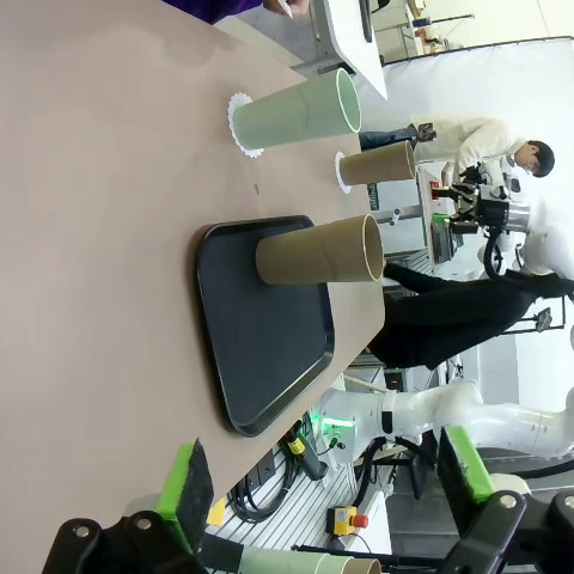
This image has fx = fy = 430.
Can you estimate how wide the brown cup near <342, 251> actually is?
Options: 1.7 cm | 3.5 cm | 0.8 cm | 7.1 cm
7.1 cm
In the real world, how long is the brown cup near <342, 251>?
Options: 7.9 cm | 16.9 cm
16.9 cm
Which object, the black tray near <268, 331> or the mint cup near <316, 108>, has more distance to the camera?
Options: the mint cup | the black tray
the black tray
